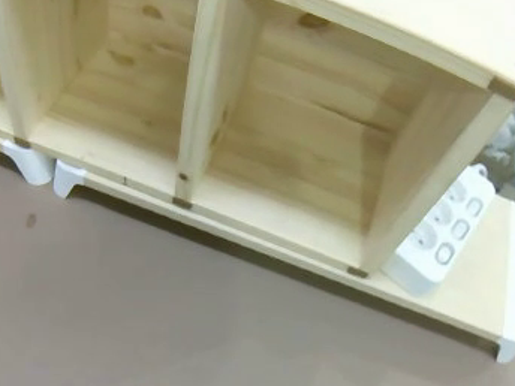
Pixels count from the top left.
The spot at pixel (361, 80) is 0.14 m above the work surface.
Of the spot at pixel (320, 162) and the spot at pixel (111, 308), the spot at pixel (320, 162) is higher.
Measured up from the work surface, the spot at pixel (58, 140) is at 0.07 m.
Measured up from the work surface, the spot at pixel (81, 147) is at 0.07 m.
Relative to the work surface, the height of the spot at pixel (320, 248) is 0.06 m.
